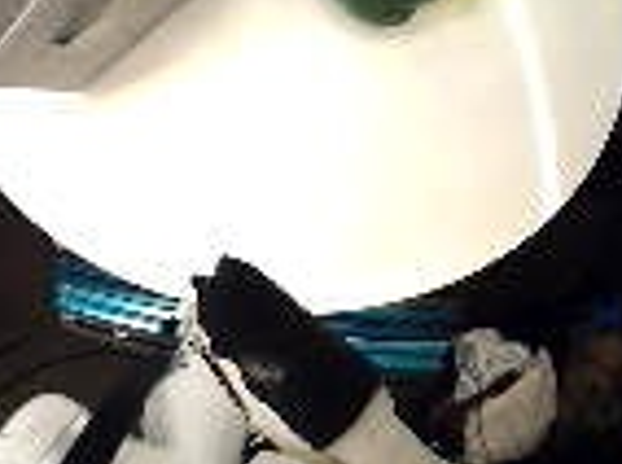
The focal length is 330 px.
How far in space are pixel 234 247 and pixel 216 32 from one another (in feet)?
0.743

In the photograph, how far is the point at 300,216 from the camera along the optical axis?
341 millimetres

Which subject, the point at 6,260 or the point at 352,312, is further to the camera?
the point at 6,260

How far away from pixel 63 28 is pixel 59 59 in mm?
45

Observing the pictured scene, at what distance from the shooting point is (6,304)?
4.457 feet

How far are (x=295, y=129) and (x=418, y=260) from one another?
0.183m

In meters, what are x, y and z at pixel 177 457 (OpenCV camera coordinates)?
(-0.081, 0.174, 0.210)

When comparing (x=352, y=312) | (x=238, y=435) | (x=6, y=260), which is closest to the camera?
(x=238, y=435)

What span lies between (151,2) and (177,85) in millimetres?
90

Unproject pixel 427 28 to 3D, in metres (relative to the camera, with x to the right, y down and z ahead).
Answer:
(0.126, -0.183, 0.290)

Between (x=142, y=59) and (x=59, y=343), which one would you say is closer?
(x=142, y=59)

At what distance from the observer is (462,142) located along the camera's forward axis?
0.324m

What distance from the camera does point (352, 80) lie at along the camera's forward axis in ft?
0.995

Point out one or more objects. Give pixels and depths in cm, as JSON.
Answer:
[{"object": "round white table", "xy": [348, 168], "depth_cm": 32.8}]

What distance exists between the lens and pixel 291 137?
0.317 m

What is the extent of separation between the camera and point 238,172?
1.068ft

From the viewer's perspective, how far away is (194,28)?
277 mm

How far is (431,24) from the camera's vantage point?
288 millimetres
